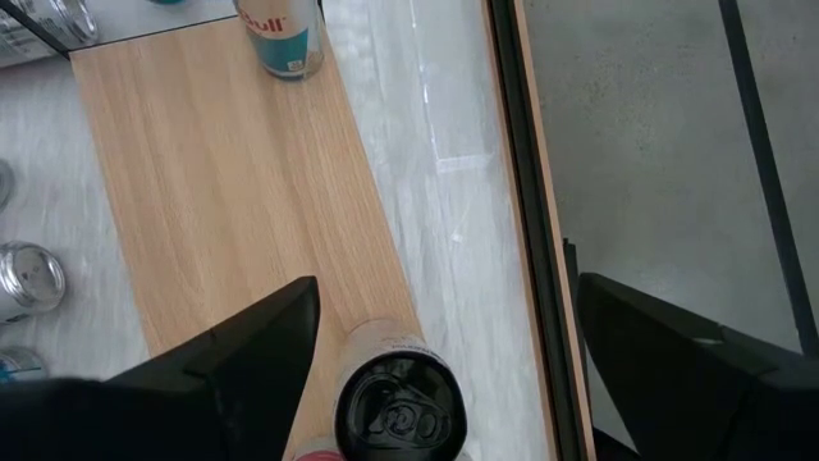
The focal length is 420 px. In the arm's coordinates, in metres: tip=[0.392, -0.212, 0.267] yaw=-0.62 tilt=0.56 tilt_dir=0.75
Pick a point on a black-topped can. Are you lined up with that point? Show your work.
Black-topped can: pixel (399, 402)
Spot straight below the gripper: (384, 308)
Error right in the image ≈ -0.004 m
Error up in the image ≈ -0.037 m
Image right, in the arm's axes = (cos(yaw), sin(yaw)) = (cos(-0.62), sin(-0.62)) = (0.814, -0.581)
Image up, in the arm's axes = (-sin(yaw), cos(yaw)) = (0.581, 0.814)
Move = error right × image right + error up × image up = -0.004 × (0.814, -0.581) + (-0.037) × (0.581, 0.814) = (-0.025, -0.028) m
Target = tip + move = (0.392, -0.212) + (-0.025, -0.028) = (0.367, -0.240) m
Length of the move = √((-0.025)² + (-0.028)²) = 0.038 m
Lined up (within 0.02 m)? 0.038 ≥ 0.02, so no
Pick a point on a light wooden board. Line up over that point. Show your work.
Light wooden board: pixel (246, 204)
Spot straight below the gripper: (384, 308)
Error right in the image ≈ -0.108 m
Error up in the image ≈ 0.079 m
Image right, in the arm's axes = (cos(yaw), sin(yaw)) = (cos(-0.62), sin(-0.62)) = (0.814, -0.581)
Image up, in the arm's axes = (-sin(yaw), cos(yaw)) = (0.581, 0.814)
Move = error right × image right + error up × image up = -0.108 × (0.814, -0.581) + 0.079 × (0.581, 0.814) = (-0.042, 0.127) m
Target = tip + move = (0.392, -0.212) + (-0.042, 0.127) = (0.350, -0.085) m
Length of the move = √((-0.042)² + 0.127²) = 0.134 m
Lined up before moving (within 0.02 m)? 0.134 ≥ 0.02, so no
